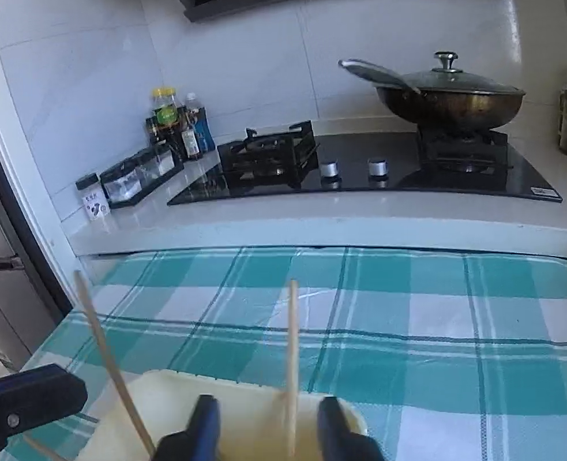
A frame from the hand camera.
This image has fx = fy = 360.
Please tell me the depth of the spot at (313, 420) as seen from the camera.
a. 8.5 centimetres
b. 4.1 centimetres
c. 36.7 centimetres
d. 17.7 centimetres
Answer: d
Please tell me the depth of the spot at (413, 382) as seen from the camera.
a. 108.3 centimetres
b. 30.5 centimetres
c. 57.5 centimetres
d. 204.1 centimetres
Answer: b
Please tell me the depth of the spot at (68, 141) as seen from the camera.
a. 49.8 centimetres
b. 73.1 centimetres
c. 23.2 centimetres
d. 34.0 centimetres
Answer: b
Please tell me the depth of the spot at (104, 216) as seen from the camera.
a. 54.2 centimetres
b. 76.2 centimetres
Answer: b
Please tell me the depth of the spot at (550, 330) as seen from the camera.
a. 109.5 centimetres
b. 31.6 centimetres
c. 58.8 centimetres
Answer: b
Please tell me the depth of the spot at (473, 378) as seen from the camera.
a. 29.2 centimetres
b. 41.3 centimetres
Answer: a
